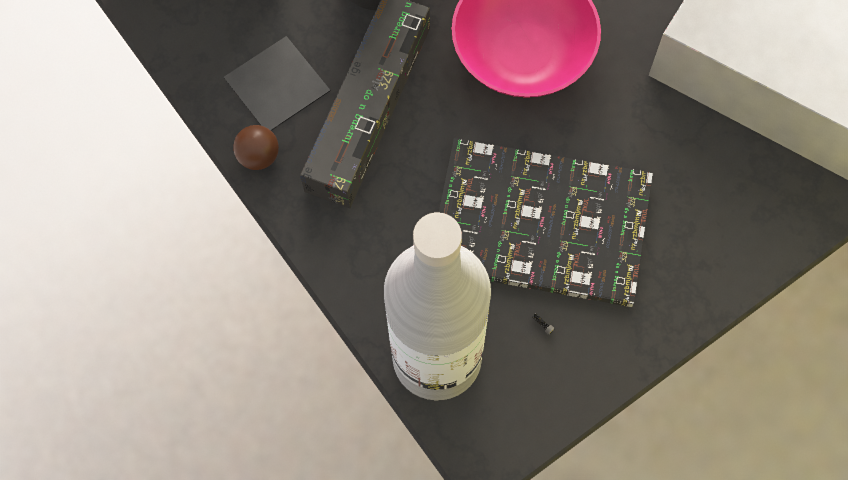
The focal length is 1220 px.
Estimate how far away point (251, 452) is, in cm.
162.3
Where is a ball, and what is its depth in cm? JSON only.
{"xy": [256, 147], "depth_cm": 106.7}
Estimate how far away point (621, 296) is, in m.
1.045
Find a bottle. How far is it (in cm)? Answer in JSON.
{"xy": [437, 311], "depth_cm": 82.8}
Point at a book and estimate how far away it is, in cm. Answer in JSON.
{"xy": [549, 219], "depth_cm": 107.0}
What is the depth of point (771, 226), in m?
1.078
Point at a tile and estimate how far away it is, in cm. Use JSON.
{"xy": [277, 84], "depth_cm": 112.8}
